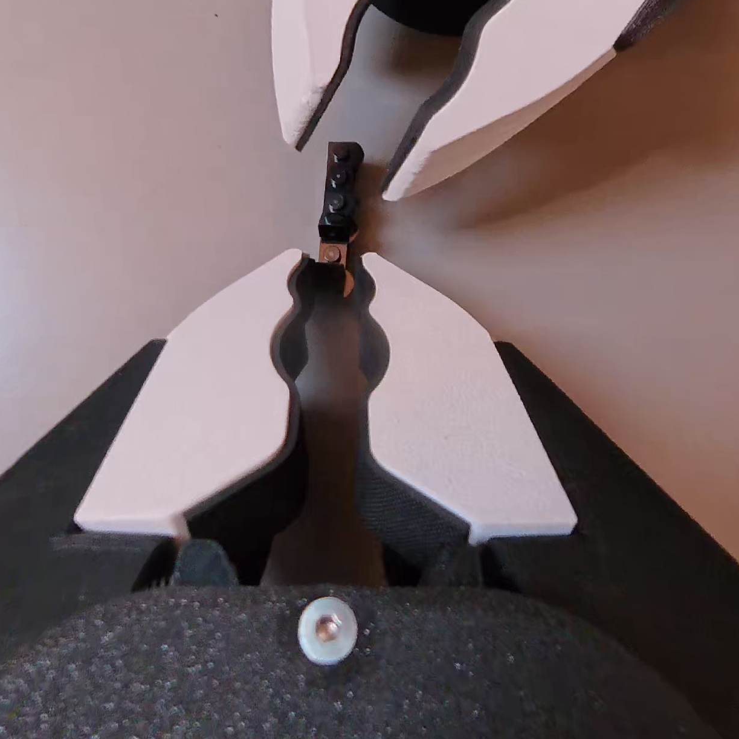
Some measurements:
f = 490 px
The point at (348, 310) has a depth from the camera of 5.9 inches.
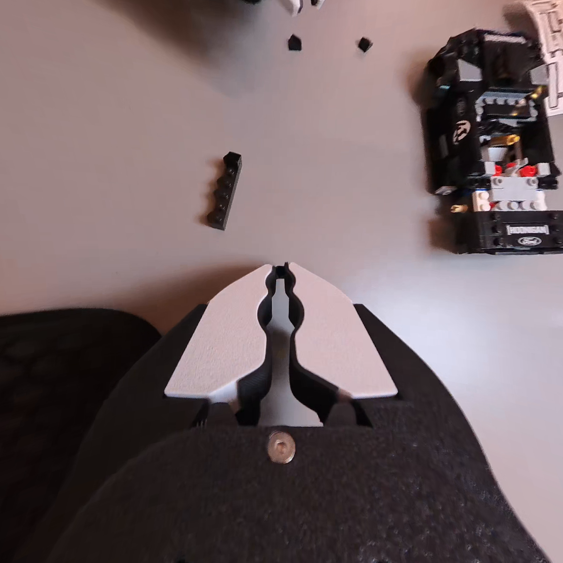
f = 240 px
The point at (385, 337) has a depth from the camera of 3.2 inches.
